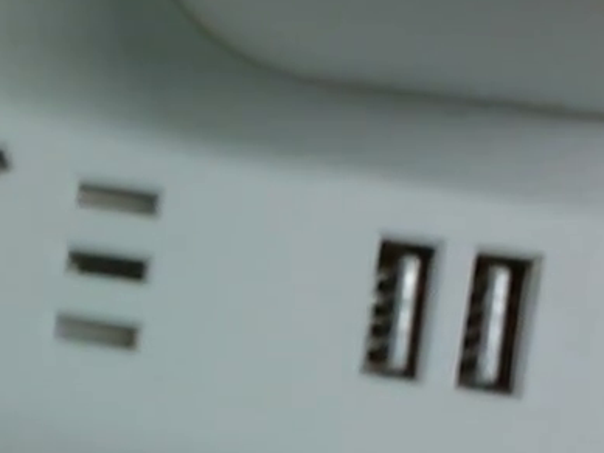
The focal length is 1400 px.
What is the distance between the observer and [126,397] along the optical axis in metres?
0.13

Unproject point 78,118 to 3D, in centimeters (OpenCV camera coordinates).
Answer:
(-2.1, -1.0, 13.2)

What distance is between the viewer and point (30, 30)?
0.436 feet

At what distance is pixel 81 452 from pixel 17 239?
0.82 inches

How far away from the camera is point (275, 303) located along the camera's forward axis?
13.1 centimetres

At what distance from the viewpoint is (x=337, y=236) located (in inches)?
5.20

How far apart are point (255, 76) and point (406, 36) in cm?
2.0

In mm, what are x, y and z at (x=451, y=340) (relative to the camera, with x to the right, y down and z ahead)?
(13, 11, 132)

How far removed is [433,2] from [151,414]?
4.5 cm

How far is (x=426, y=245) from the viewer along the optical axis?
0.13 metres

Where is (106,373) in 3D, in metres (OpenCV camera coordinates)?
(-0.018, 0.013, 0.128)

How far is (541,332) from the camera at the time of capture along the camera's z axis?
132 millimetres

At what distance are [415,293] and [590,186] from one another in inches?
0.73

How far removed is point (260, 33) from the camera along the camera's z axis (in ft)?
0.41

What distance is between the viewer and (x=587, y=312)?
0.13 m

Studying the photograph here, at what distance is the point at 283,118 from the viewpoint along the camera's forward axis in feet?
0.44

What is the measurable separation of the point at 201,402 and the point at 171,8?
0.04 m
